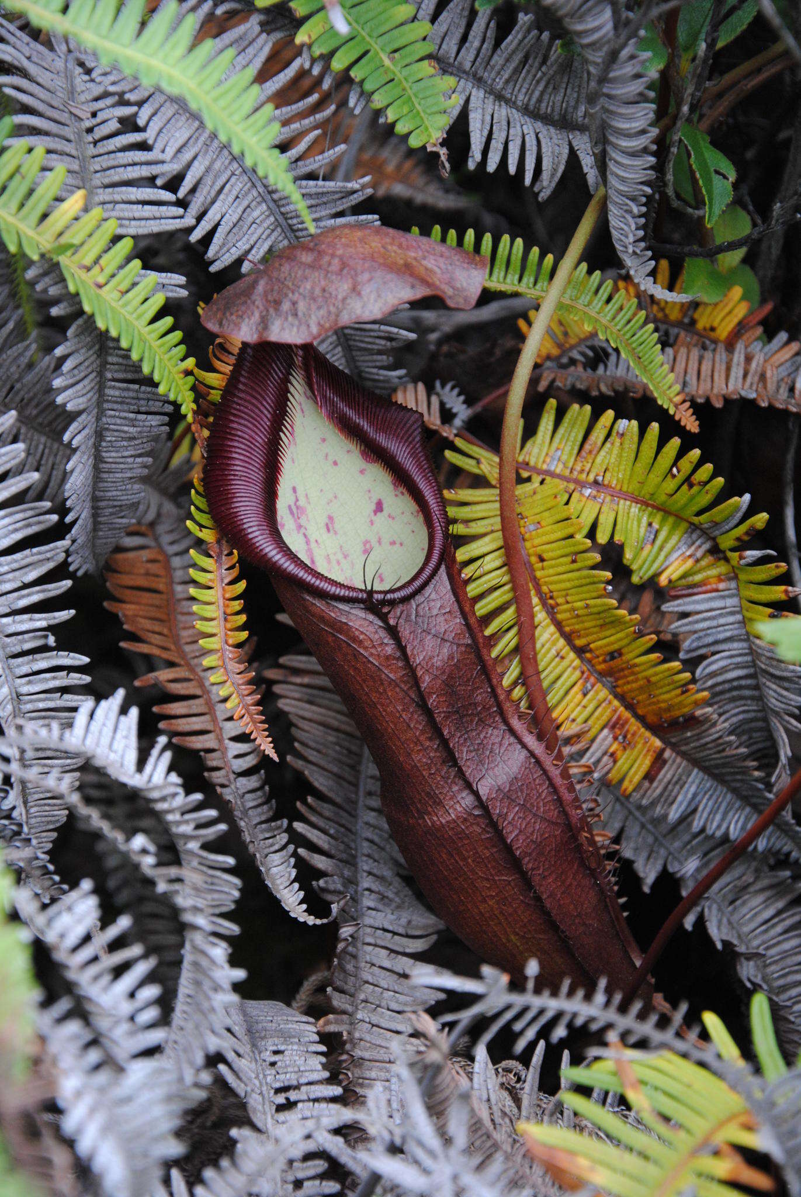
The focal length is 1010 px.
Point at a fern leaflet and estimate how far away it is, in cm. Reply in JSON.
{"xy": [224, 621], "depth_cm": 22.1}
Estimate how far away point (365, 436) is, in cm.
23.3
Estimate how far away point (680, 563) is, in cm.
24.2
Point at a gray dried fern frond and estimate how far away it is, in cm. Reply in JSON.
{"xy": [354, 877], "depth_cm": 24.4}
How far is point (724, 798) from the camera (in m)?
0.245
